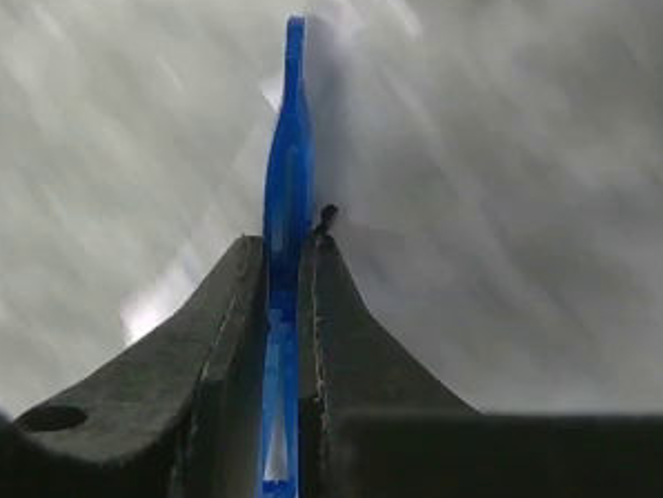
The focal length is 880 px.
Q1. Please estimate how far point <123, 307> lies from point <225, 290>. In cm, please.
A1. It's about 6.0 cm.

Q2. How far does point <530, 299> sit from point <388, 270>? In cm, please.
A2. My estimate is 2.5 cm.

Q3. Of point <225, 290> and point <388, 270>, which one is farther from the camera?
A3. I'd go with point <388, 270>.

